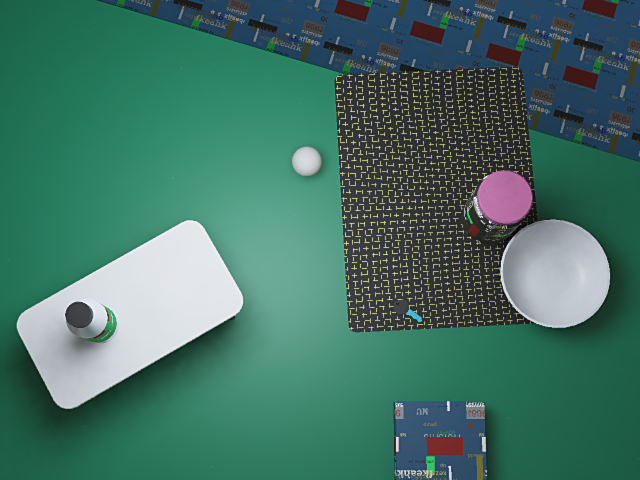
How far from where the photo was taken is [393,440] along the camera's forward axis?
1259 millimetres

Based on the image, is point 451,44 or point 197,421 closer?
point 197,421

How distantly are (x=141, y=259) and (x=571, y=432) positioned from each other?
2.057ft

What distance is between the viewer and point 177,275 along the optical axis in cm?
120.5

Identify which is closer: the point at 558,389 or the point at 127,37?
the point at 558,389

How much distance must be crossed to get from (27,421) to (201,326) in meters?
0.290

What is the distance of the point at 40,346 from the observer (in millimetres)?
1185

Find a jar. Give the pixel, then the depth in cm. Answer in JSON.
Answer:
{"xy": [497, 207], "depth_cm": 119.1}

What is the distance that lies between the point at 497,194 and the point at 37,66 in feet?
2.286

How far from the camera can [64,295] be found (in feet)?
3.932

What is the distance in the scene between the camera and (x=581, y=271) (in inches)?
51.09

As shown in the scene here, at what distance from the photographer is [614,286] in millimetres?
1304

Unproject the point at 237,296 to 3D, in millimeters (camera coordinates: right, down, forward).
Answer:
(-107, 73, 1200)

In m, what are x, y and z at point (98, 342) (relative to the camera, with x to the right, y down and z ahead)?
(-0.281, 0.130, 1.171)

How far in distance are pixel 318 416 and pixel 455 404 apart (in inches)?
7.36

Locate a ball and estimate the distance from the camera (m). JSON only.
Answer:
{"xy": [306, 161], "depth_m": 1.293}

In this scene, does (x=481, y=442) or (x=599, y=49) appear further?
(x=599, y=49)

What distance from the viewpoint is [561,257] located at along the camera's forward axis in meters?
1.306

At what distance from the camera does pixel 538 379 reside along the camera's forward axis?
1277mm
